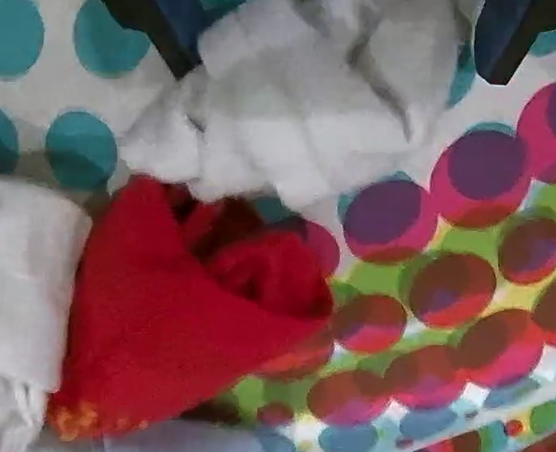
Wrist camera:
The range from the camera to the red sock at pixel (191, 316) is 0.108 metres.
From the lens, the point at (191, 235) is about 0.111 metres away.
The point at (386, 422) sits 0.184 metres from the camera.
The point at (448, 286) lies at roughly 0.155 metres from the camera.
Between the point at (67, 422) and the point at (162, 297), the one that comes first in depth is the point at (162, 297).
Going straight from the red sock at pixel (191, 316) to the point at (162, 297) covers 0.008 metres.
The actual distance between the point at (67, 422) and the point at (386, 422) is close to 0.121 metres.
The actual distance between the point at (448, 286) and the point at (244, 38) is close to 0.106 metres.
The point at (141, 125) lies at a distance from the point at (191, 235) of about 0.027 metres.
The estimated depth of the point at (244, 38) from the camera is 0.092 metres.
